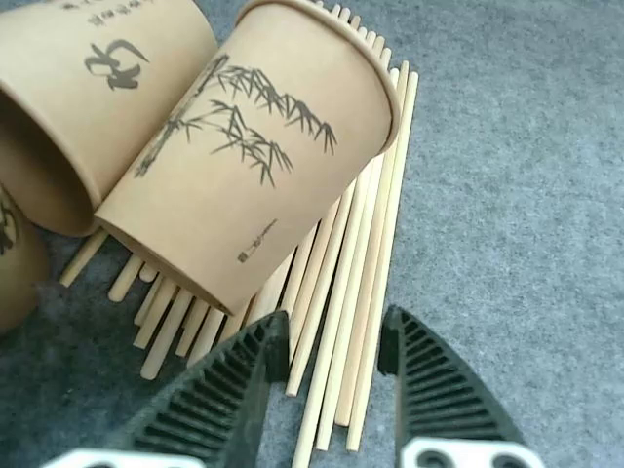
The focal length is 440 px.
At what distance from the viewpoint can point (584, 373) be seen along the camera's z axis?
0.184 m

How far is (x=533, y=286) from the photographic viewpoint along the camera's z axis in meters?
0.196

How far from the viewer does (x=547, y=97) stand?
9.74 inches

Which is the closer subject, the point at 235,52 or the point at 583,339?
the point at 235,52

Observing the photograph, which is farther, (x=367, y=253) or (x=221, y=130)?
(x=367, y=253)

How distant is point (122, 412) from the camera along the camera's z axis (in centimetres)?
14.3

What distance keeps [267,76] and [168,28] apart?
45mm

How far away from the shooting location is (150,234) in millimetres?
116

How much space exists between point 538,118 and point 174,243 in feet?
0.686

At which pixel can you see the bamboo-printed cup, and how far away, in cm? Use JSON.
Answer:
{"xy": [254, 157], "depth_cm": 12.4}

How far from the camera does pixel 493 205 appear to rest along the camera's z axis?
209 millimetres

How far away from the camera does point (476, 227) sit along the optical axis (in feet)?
0.664

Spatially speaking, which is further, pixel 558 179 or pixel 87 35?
pixel 558 179

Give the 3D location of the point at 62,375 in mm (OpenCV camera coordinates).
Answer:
(-84, 46, 143)

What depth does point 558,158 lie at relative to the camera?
23.0cm

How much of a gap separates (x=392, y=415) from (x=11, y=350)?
0.131 metres

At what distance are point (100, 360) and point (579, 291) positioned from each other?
198mm

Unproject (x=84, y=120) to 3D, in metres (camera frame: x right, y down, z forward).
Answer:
(-0.064, -0.031, 0.119)
